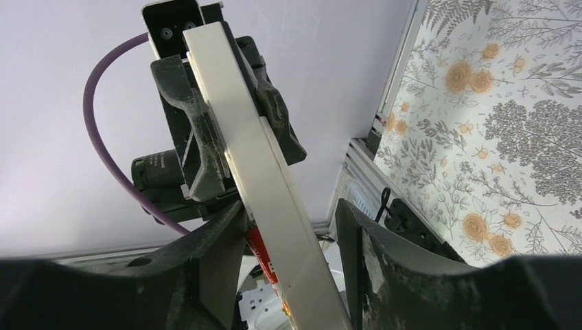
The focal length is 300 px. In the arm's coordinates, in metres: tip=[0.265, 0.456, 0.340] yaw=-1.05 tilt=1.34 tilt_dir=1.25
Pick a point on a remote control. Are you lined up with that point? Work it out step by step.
Remote control: pixel (268, 185)
Spot straight below the gripper: right of the image
Error right in the image ≈ 0.021 m (as if seen from straight overhead; perspective puts the point's pixel left of the landing spot)
Error up in the image ≈ 0.012 m
Image right, in the arm's axes = (cos(yaw), sin(yaw)) = (cos(-1.05), sin(-1.05)) = (0.498, -0.867)
Image up, in the arm's axes = (-sin(yaw), cos(yaw)) = (0.867, 0.498)
Move = error right × image right + error up × image up = 0.021 × (0.498, -0.867) + 0.012 × (0.867, 0.498) = (0.021, -0.012) m
Target = tip + move = (0.265, 0.456) + (0.021, -0.012) = (0.286, 0.444) m
Length of the move = √(0.021² + (-0.012)²) = 0.024 m
Lined up (within 0.02 m)? 0.024 ≥ 0.02, so no
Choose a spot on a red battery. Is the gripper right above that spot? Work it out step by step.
Red battery: pixel (264, 256)
Spot straight below the gripper: right of the image
Error right in the image ≈ 0.015 m (as if seen from straight overhead; perspective puts the point's pixel left of the landing spot)
Error up in the image ≈ -0.019 m
Image right, in the arm's axes = (cos(yaw), sin(yaw)) = (cos(-1.05), sin(-1.05)) = (0.498, -0.867)
Image up, in the arm's axes = (-sin(yaw), cos(yaw)) = (0.867, 0.498)
Move = error right × image right + error up × image up = 0.015 × (0.498, -0.867) + (-0.019) × (0.867, 0.498) = (-0.009, -0.022) m
Target = tip + move = (0.265, 0.456) + (-0.009, -0.022) = (0.256, 0.434) m
Length of the move = √((-0.009)² + (-0.022)²) = 0.024 m
Lined up (within 0.02 m)? 0.024 ≥ 0.02, so no
